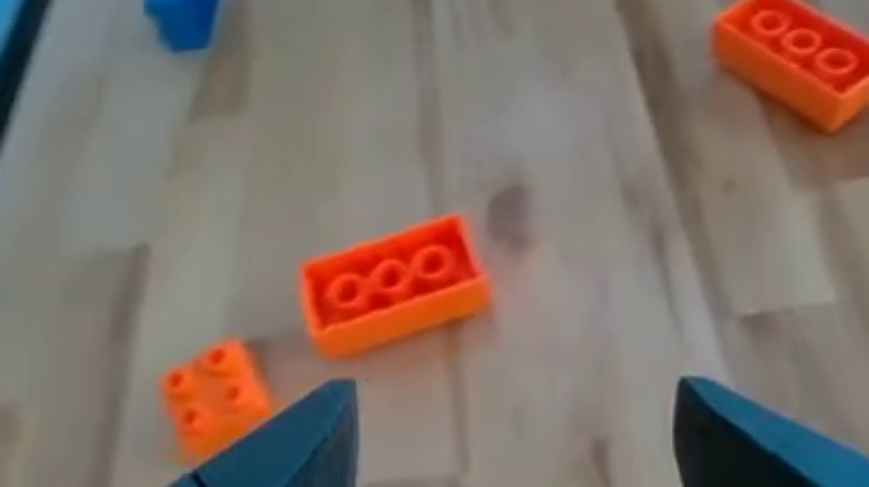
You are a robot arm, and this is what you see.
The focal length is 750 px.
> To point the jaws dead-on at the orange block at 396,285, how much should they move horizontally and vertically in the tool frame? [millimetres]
left: 32 mm; down: 41 mm
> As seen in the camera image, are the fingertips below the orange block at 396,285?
yes
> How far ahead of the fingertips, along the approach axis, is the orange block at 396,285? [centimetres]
15.6 cm
